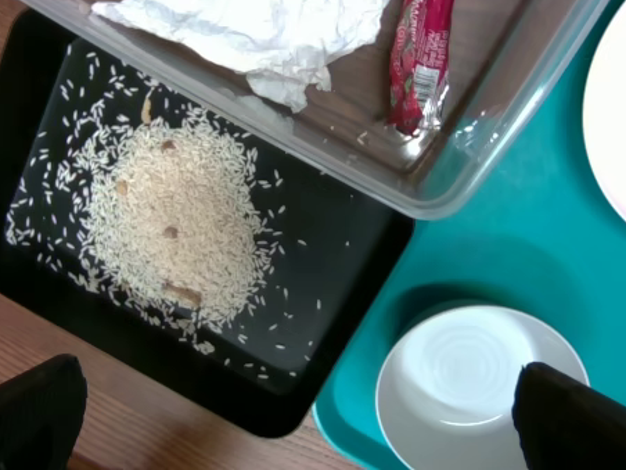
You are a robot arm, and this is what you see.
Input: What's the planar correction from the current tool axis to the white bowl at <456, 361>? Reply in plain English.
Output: It's 10.3 centimeters to the right and 14.9 centimeters down in the gripper's frame.
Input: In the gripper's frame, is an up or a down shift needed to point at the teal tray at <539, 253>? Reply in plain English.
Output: In the gripper's own frame, the vertical direction toward the teal tray at <539, 253> is down.
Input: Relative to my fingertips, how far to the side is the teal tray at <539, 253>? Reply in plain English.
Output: For the teal tray: 15.2 centimeters to the right.
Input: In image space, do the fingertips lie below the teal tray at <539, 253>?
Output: Yes.
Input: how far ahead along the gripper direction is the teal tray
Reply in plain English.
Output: Approximately 18.0 centimeters.
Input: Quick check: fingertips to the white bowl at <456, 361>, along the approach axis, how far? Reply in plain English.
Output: 16.0 centimeters along the approach axis.
